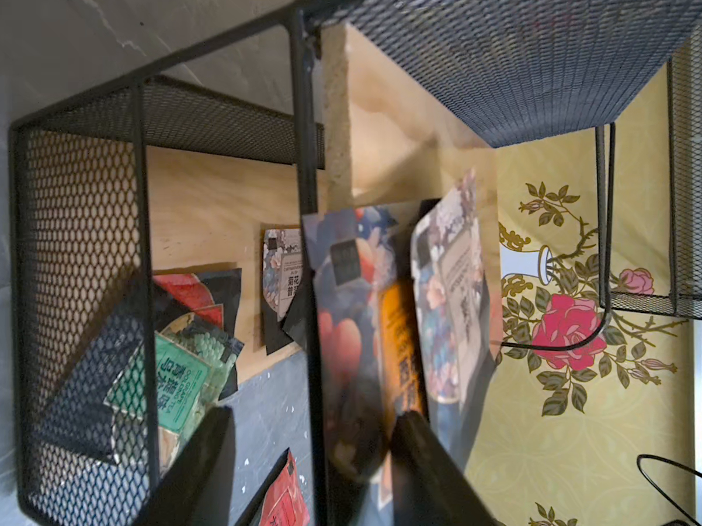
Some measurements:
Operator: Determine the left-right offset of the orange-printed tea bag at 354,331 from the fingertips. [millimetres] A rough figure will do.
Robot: Right 11 millimeters
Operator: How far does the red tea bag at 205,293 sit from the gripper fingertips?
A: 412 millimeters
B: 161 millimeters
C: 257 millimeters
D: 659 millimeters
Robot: B: 161 millimeters
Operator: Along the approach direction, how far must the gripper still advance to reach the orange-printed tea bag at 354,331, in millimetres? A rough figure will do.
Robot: 5 millimeters
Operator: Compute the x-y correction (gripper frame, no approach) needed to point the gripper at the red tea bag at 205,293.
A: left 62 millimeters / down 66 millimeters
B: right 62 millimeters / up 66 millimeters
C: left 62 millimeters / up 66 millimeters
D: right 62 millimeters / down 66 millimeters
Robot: A: left 62 millimeters / down 66 millimeters
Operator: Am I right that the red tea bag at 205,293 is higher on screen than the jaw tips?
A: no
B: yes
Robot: B: yes
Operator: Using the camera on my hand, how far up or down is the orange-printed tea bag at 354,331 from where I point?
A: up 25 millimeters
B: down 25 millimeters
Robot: A: up 25 millimeters
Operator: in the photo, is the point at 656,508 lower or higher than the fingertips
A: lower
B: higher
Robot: A: lower
